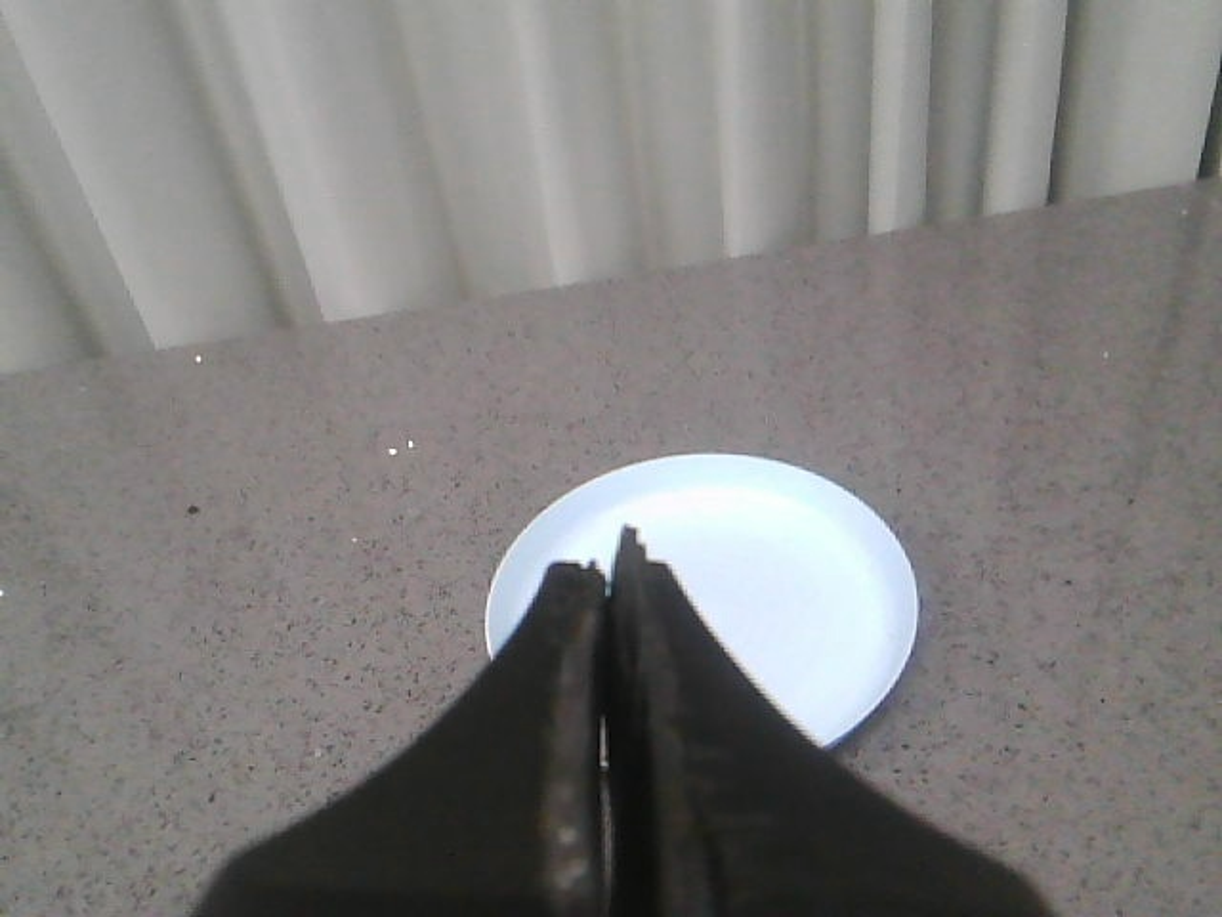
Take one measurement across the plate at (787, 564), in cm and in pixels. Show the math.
True size ~ 18.5 cm
Edges: (525, 528), (913, 634)
Size in pixels = sqrt((913 - 525)**2 + (634 - 528)**2) = 402 px
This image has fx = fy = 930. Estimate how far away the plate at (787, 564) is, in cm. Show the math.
Distance from the camera = focal length * true size / size in pixels = 930 * 18.5 / 402 = 42.8 cm
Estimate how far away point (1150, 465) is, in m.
0.456
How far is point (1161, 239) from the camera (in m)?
0.633
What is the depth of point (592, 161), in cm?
66.9
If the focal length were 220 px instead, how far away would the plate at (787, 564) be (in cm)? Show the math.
Distance from the camera = focal length * true size / size in pixels = 220 * 18.5 / 402 = 10.1 cm
